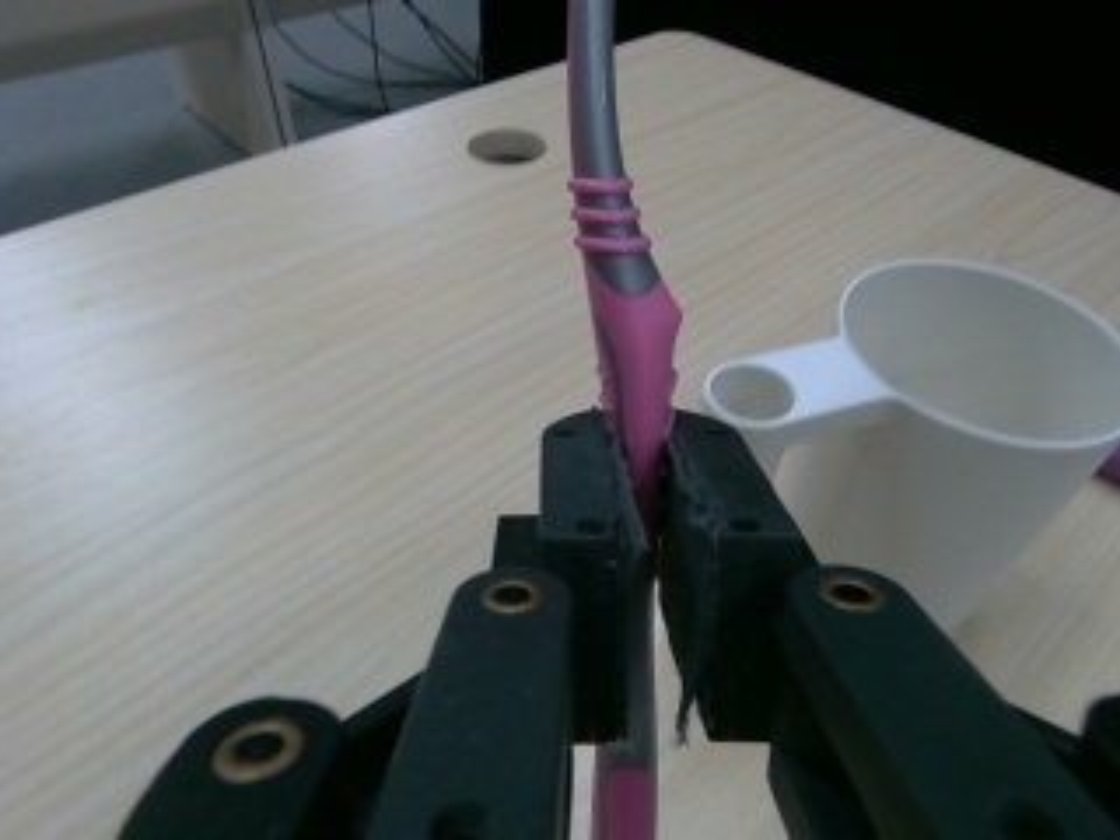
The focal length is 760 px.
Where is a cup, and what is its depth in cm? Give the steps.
Position in the image: (932, 425)
Endpoints: (841, 317), (1044, 520)
Apparent size = √((1044 - 841)² + (520 - 317)²) = 287 px
True size ≈ 7.3 cm
Depth = focal length · true size / apparent size = 760 · 7.3 / 287 = 19.3 cm
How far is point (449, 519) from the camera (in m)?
0.27
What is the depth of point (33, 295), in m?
0.35
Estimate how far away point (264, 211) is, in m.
0.41
